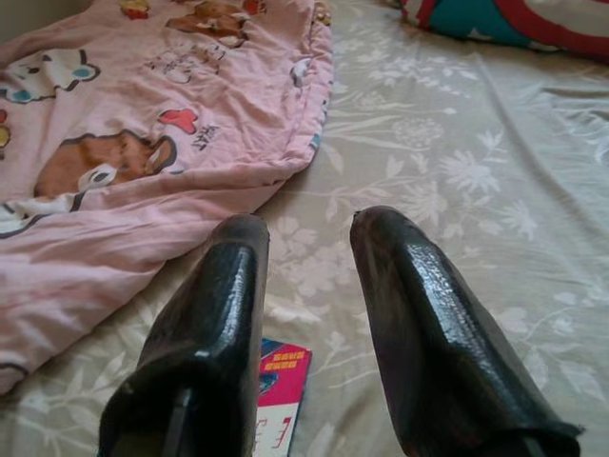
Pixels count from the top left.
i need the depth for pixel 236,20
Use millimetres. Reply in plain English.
Relative to the camera, pixel 236,20 sits at a depth of 852mm.
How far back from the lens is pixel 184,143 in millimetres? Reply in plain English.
The camera is separated from pixel 184,143 by 541mm.
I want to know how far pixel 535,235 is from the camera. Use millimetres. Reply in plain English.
The photo places pixel 535,235 at a depth of 482mm.
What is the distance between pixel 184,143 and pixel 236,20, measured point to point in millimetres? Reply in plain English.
Pixel 236,20 lies at a distance from pixel 184,143 of about 462mm.
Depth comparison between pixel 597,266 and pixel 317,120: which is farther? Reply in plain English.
Of pixel 597,266 and pixel 317,120, the one farther from the camera is pixel 317,120.
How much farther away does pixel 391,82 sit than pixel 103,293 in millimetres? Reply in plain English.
The depth gap between pixel 103,293 and the farther pixel 391,82 is 369mm.
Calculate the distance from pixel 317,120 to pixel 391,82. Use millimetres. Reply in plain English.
Taking depth into account, pixel 317,120 and pixel 391,82 are 219mm apart.
